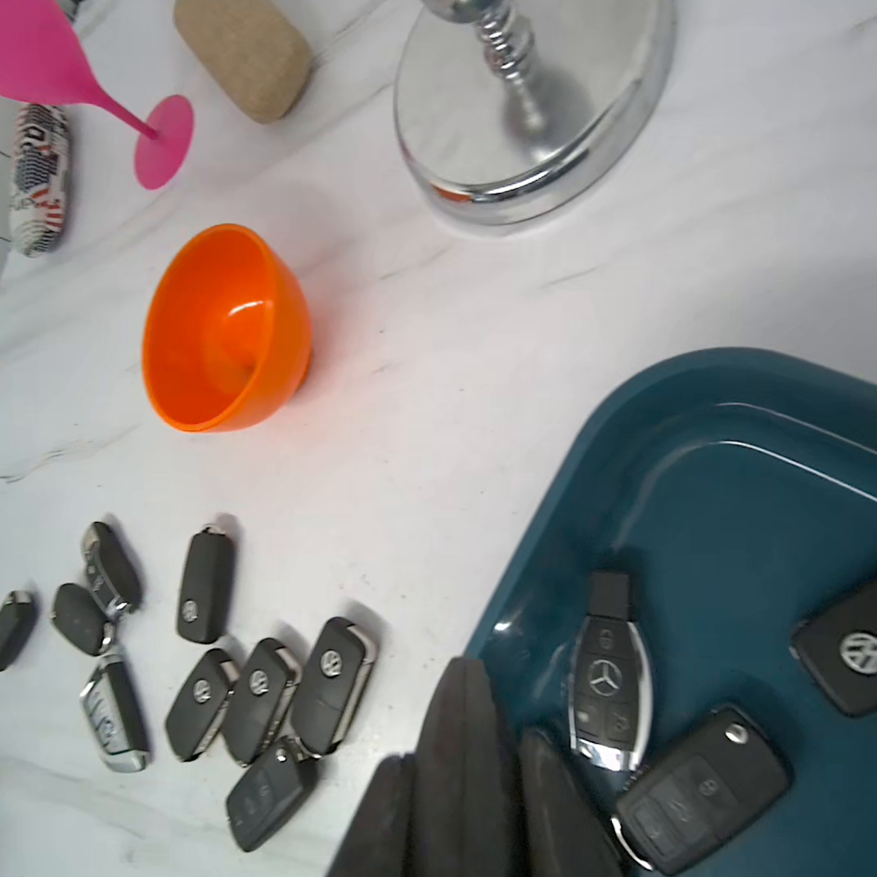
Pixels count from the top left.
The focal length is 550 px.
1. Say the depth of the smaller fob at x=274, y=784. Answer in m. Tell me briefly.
The camera sees the smaller fob at x=274, y=784 at a depth of 0.298 meters.
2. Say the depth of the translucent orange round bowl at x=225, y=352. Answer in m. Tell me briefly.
Looking through the camera, the translucent orange round bowl at x=225, y=352 is about 0.354 meters away.
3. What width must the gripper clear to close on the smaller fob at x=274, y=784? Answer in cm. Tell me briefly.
The true width of the smaller fob at x=274, y=784 is 3.5 centimeters.
